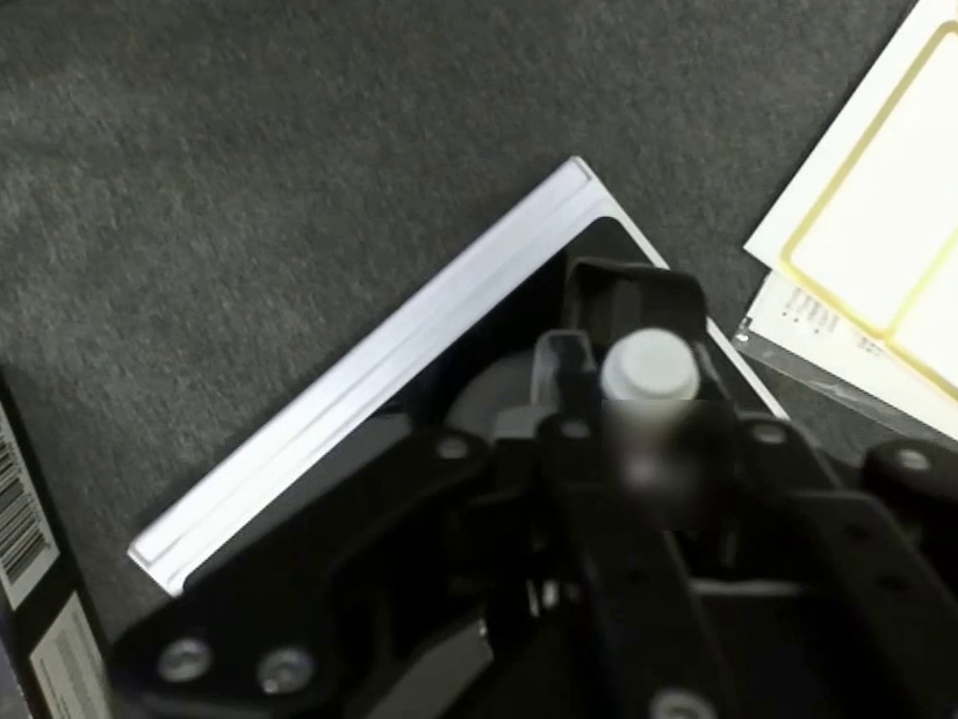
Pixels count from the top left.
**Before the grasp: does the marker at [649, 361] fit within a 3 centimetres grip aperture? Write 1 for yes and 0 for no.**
1

